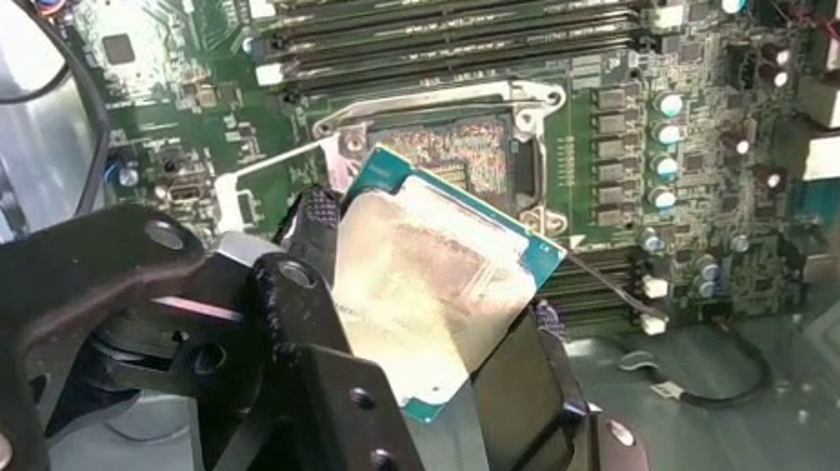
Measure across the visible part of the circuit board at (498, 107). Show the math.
Physical span ≈ 28.2 cm
Opposite edges: (110, 107), (839, 107)
Span in the image = 839 − 110 = 729 px
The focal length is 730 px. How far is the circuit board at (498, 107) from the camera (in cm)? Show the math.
Distance = focal length × physical span ÷ span in the image = 730 × 28.2 ÷ 729 = 28.2 cm
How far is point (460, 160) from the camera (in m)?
0.30
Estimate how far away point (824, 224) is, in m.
0.31
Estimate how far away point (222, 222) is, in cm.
32.2
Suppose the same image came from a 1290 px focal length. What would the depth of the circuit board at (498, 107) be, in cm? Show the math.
Distance = focal length × physical span ÷ span in the image = 1290 × 28.2 ÷ 729 = 49.9 cm
